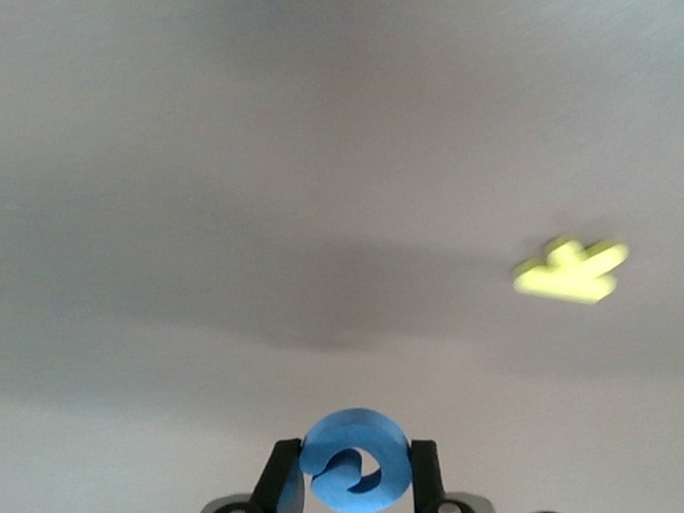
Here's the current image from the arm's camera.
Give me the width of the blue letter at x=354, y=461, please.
About 0.029 m across.

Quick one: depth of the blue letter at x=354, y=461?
I'd say 0.145 m.

